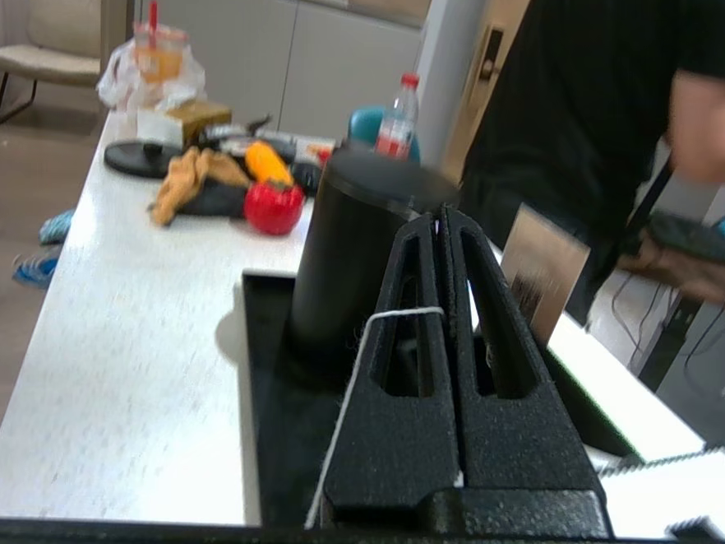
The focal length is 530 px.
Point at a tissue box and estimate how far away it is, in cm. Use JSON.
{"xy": [172, 127], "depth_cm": 86.3}
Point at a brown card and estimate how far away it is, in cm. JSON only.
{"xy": [544, 254], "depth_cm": 49.5}
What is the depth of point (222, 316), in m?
0.52
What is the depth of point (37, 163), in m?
2.70
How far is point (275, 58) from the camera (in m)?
1.96
